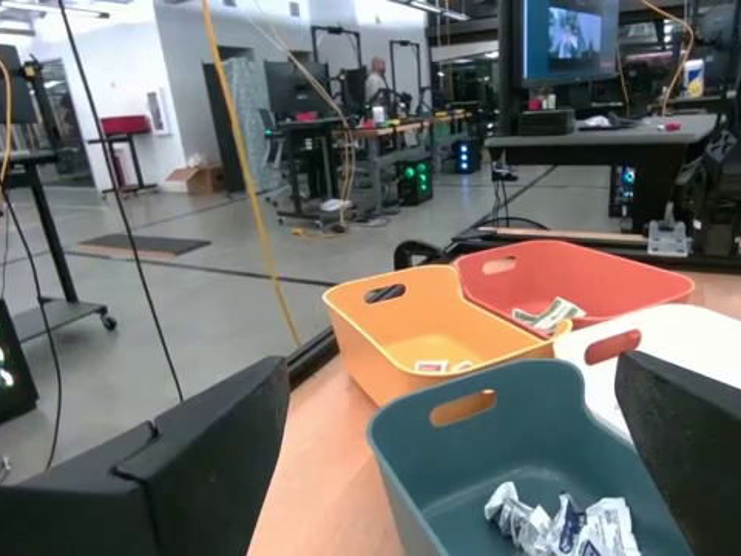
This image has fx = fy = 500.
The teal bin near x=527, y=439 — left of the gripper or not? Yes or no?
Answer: no
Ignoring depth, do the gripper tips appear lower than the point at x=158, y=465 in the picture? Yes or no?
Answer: no
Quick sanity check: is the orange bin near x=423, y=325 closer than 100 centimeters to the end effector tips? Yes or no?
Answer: yes
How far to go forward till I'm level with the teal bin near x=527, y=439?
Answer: 18.6 centimeters
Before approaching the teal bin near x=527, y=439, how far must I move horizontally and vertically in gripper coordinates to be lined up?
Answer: right: 7.4 centimeters, down: 15.9 centimeters
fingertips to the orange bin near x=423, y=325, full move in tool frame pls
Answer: right: 1.1 centimeters, down: 16.7 centimeters, forward: 38.8 centimeters
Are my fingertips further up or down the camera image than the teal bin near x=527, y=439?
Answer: up
